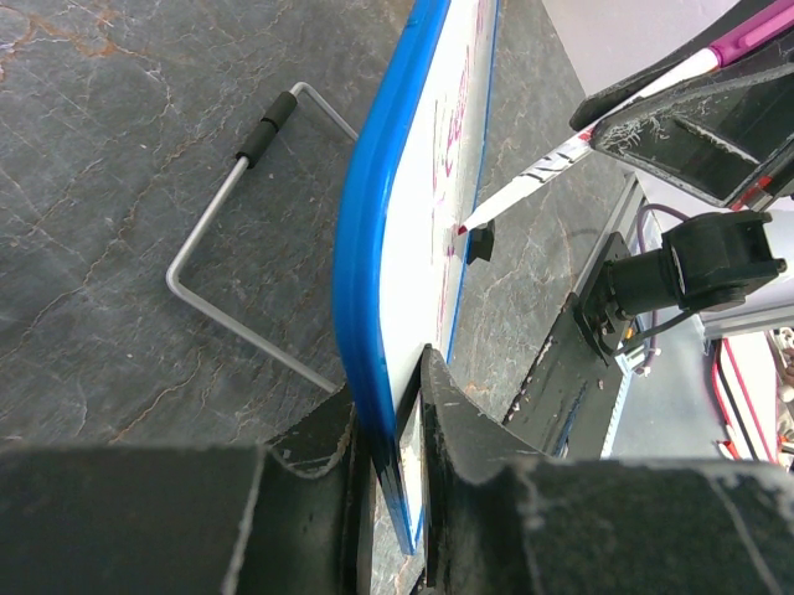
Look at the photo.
fingertips to the board at x=381, y=236 (cm) = 8.9
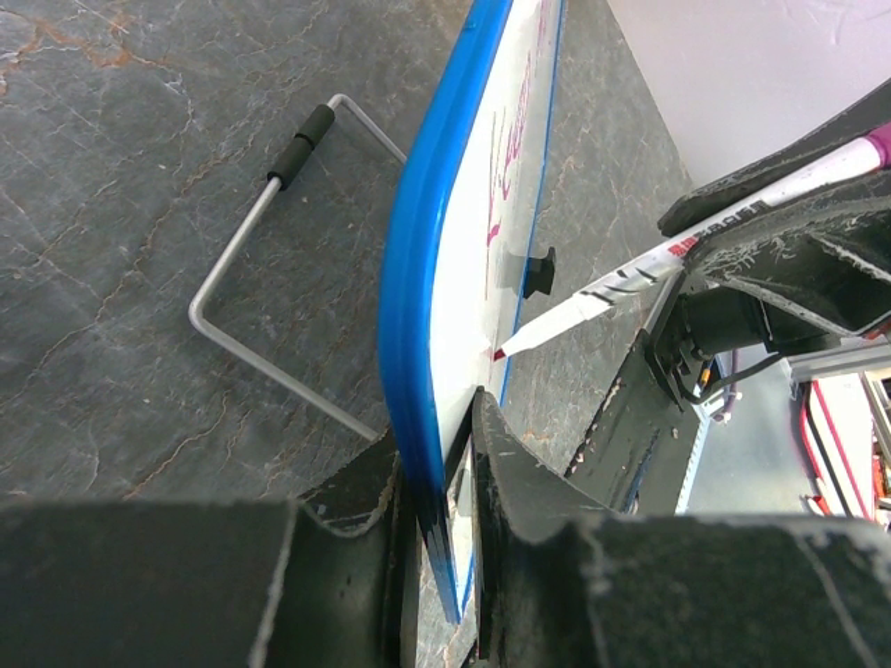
fingertips to the marker at x=861, y=156 (cm) = 13.8
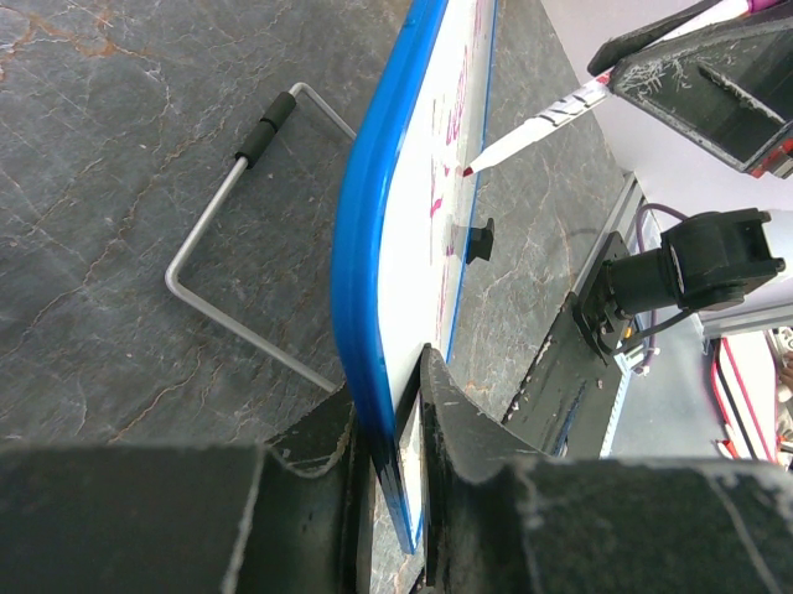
fingertips to the marker at x=592, y=93 (cm) = 13.9
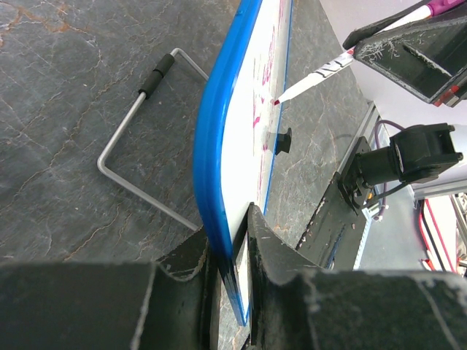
fingertips to the marker at x=425, y=12 (cm) = 20.1
